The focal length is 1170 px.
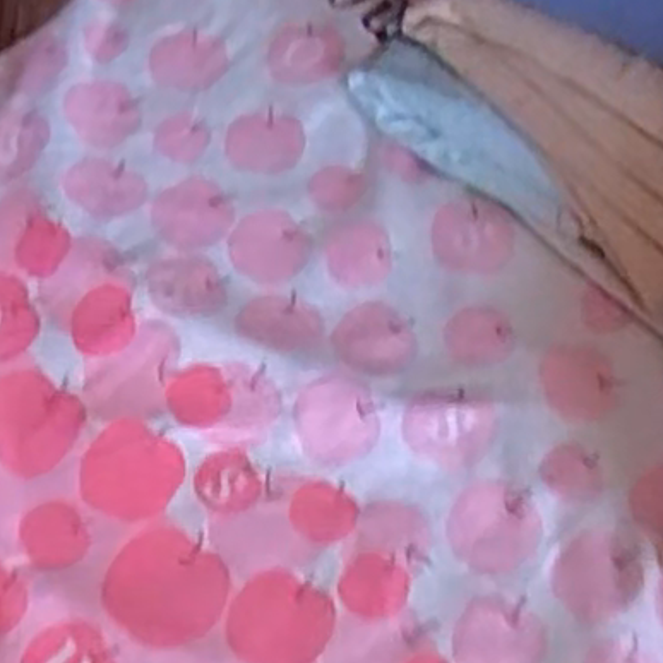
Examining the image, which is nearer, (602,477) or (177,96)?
(602,477)

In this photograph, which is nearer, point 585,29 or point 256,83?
point 585,29

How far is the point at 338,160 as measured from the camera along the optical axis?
569 millimetres

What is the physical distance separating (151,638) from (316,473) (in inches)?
3.72

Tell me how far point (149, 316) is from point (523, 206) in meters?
0.178

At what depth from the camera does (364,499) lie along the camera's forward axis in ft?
1.616

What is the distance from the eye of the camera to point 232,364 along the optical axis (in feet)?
1.685

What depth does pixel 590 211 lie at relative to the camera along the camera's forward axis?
0.521m

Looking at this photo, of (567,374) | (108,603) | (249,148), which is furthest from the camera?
(249,148)

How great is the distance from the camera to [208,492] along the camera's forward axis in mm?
492

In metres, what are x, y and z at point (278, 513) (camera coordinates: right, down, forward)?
(-0.022, 0.075, 0.490)

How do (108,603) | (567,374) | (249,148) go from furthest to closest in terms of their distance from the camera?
1. (249,148)
2. (567,374)
3. (108,603)

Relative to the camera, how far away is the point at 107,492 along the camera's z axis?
49.5 centimetres

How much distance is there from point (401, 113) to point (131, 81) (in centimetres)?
14.4

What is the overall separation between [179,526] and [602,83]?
25.9 centimetres

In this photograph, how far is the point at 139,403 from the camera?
513mm

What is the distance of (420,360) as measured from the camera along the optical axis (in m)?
0.523

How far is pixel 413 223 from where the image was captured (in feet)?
1.823

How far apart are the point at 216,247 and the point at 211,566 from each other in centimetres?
15.3

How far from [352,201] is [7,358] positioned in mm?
174

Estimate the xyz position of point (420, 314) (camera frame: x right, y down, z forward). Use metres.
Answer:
(0.041, -0.008, 0.534)

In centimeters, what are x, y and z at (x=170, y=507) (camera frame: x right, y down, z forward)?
(-6.7, 7.3, 48.9)

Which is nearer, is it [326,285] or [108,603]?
[108,603]
